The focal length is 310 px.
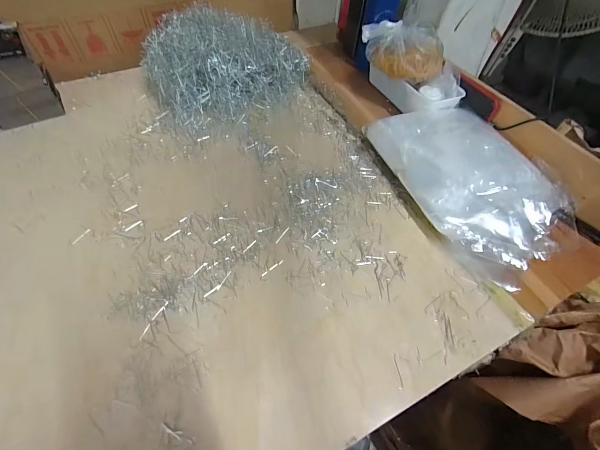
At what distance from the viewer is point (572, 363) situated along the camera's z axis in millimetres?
426

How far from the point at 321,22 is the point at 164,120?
1.724ft

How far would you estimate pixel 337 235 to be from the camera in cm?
44.9

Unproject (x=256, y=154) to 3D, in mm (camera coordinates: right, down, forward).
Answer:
(-74, -118, 530)

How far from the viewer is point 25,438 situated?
0.30 metres

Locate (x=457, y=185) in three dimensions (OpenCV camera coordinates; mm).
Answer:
(224, -55, 446)

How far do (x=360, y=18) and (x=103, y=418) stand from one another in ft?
2.58

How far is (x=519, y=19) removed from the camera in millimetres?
642

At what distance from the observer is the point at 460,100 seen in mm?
569

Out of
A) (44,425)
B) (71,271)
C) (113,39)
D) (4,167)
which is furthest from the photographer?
(113,39)

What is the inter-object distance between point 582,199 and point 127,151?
0.72 meters

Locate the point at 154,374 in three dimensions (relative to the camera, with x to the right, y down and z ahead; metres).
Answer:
(-0.154, 0.157, 0.332)

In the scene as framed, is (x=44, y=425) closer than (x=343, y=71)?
Yes

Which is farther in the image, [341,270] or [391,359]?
[341,270]

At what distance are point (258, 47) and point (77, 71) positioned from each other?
39.0 cm

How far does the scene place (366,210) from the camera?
481 mm

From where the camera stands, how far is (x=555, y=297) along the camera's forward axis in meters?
0.41

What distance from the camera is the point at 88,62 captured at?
0.64 meters

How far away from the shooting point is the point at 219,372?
337 millimetres

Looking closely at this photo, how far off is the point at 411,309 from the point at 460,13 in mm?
562

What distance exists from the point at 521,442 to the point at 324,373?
0.44 meters

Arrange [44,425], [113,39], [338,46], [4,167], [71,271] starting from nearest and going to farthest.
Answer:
[44,425], [71,271], [4,167], [113,39], [338,46]
